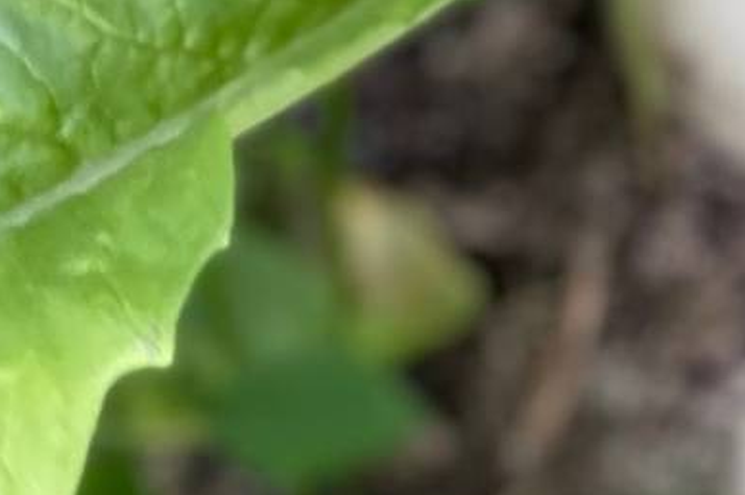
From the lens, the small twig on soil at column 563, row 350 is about 48.1 cm away.
